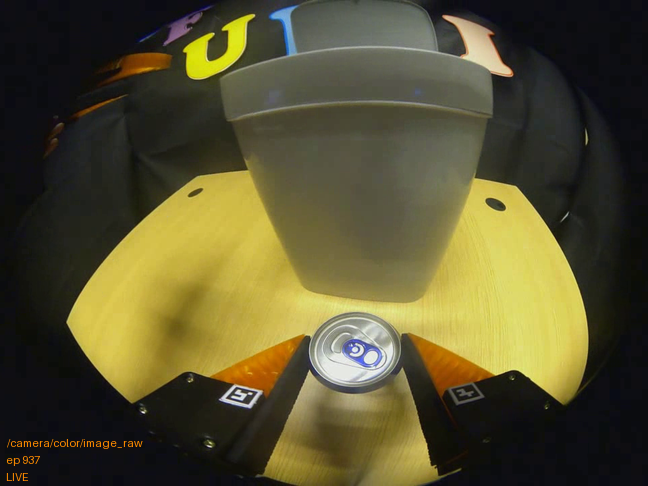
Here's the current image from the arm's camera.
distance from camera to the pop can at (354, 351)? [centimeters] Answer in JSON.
{"estimate_cm": 12.3}
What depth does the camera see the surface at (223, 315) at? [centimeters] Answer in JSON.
{"estimate_cm": 24.9}
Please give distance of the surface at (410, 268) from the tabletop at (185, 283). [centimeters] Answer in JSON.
{"estimate_cm": 33.3}
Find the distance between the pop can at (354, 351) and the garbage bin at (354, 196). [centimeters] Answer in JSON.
{"estimate_cm": 11.5}
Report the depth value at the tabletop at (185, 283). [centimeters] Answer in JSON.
{"estimate_cm": 29.7}
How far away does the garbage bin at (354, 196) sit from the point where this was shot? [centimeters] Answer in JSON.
{"estimate_cm": 13.5}
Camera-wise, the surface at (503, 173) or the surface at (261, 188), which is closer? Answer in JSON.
{"estimate": "surface at (261, 188)"}
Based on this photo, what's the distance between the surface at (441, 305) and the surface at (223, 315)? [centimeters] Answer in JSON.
{"estimate_cm": 27.8}
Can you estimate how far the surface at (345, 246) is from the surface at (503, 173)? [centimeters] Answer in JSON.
{"estimate_cm": 57.9}
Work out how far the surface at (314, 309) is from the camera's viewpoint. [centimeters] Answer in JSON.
{"estimate_cm": 24.4}
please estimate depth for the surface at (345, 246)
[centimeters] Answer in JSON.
{"estimate_cm": 17.6}
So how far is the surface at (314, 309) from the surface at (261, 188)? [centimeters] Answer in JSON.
{"estimate_cm": 16.5}
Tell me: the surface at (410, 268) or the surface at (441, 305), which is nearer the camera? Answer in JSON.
{"estimate": "surface at (410, 268)"}
